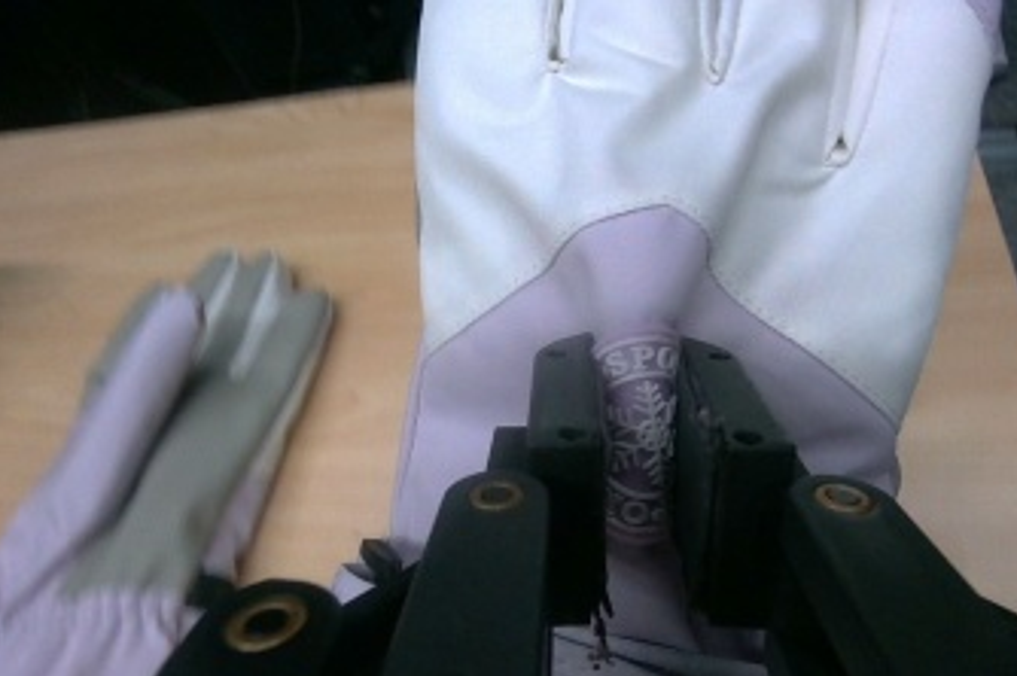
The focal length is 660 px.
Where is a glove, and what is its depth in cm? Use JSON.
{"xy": [132, 525], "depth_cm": 24.4}
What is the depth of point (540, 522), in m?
0.06
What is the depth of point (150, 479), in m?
0.26
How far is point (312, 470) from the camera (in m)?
0.28
